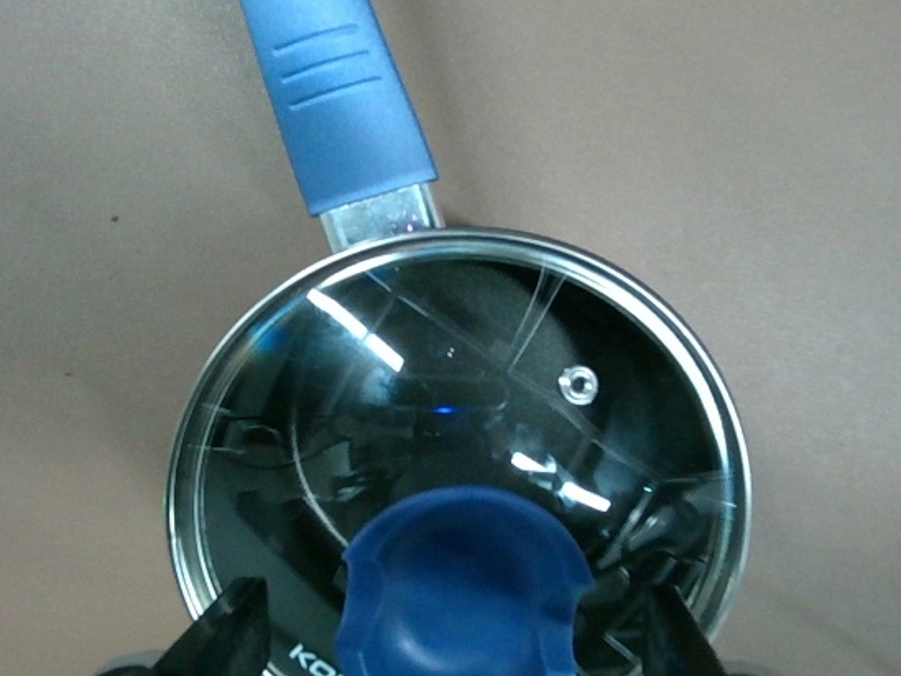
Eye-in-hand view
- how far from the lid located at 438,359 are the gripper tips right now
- Around 0.07 m, I'd say.
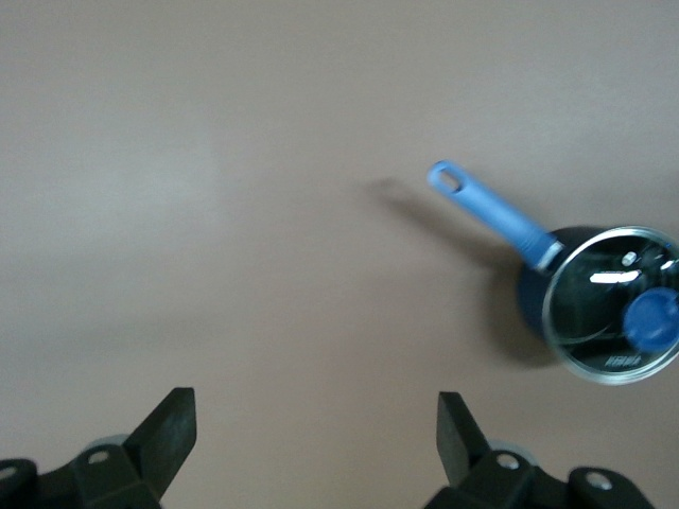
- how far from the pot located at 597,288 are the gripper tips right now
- Around 0.42 m, I'd say.
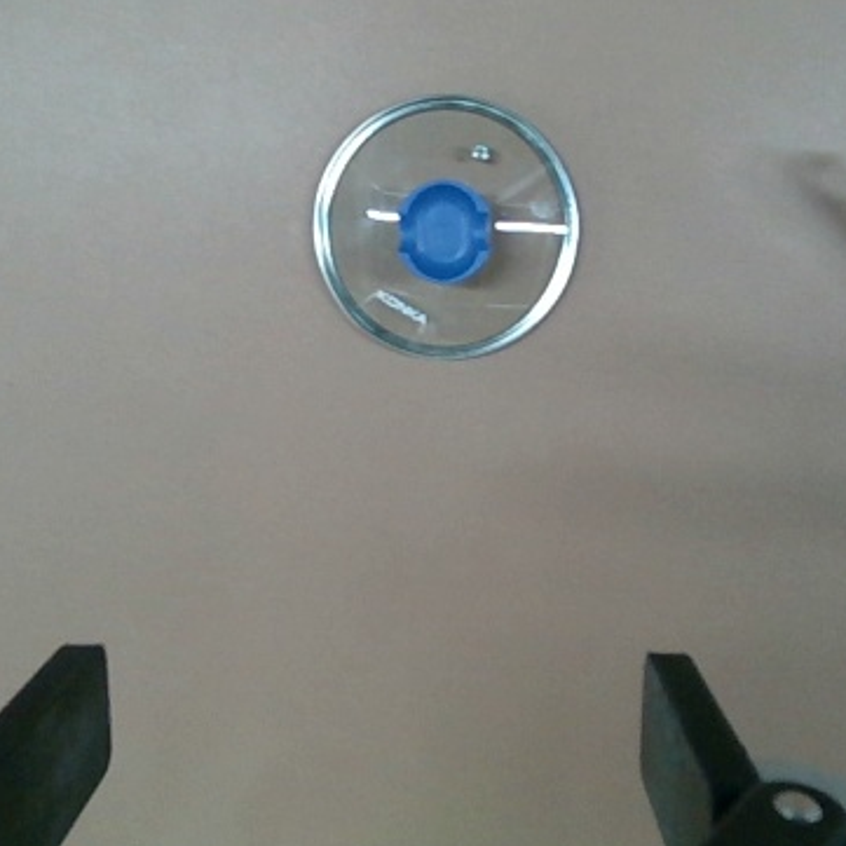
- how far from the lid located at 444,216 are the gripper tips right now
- Around 0.41 m, I'd say.
